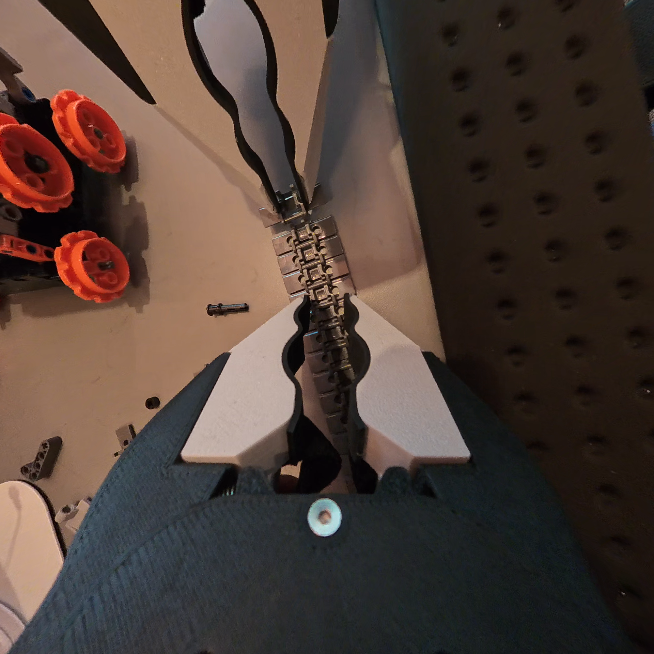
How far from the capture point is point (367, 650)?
3.6 cm

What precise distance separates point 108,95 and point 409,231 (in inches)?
8.72

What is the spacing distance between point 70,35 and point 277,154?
179 millimetres

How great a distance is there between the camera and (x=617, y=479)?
0.385 ft

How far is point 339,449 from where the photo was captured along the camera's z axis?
157 mm

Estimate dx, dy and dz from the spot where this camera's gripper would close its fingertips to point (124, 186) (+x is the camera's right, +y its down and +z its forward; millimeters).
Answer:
(-136, -78, 32)

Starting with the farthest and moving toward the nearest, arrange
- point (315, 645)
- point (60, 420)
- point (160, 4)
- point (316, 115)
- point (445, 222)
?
point (60, 420)
point (445, 222)
point (316, 115)
point (160, 4)
point (315, 645)

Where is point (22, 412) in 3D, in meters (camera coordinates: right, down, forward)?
(-0.221, 0.062, 0.199)

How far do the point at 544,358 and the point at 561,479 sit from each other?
54 mm

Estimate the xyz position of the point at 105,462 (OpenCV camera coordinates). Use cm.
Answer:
(-15.1, 9.2, 18.7)

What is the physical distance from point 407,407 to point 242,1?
250 millimetres

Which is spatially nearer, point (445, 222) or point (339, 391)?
point (445, 222)

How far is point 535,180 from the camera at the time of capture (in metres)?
0.12

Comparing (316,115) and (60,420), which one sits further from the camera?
(60,420)

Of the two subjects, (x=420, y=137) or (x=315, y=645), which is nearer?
(x=315, y=645)

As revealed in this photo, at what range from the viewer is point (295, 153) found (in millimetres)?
118

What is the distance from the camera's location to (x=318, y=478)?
8.0cm

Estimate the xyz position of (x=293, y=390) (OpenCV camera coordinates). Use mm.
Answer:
(-10, 18, 80)

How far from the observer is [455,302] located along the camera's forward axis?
0.440 feet

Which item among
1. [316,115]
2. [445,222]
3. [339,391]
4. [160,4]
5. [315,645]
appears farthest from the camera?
[339,391]

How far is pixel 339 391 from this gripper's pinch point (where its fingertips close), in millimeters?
53

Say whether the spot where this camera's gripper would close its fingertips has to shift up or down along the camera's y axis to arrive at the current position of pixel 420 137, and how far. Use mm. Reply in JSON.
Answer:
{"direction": "up", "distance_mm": 79}

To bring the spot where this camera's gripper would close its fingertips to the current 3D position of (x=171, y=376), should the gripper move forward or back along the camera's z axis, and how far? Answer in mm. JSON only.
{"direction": "forward", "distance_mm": 27}

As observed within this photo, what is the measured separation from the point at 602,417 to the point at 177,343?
0.738 feet

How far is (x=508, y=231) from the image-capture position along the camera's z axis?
12.5 centimetres

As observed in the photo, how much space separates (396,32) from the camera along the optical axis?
0.14 m

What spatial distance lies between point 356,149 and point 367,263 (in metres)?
0.07
